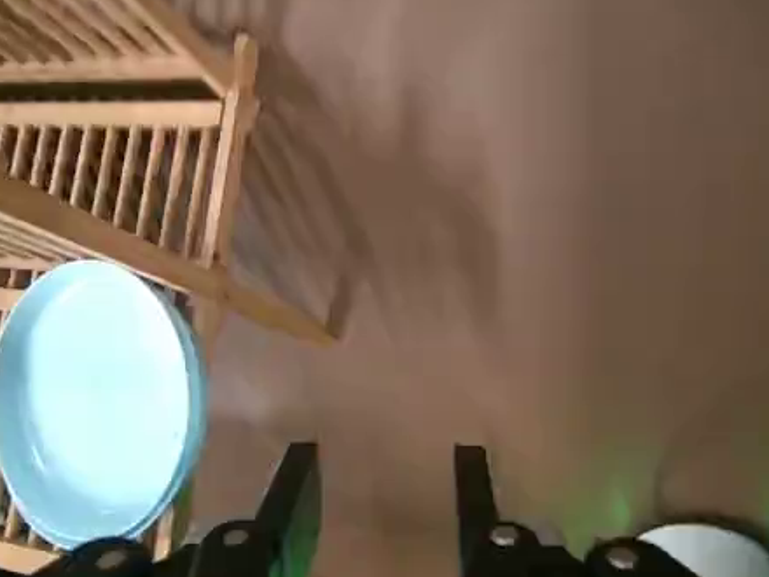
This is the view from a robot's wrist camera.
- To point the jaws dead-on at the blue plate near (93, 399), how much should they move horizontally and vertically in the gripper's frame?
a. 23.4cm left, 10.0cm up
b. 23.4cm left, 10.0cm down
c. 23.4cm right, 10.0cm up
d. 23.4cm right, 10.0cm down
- b
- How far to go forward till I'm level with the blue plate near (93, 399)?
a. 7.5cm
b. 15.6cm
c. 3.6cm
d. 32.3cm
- d
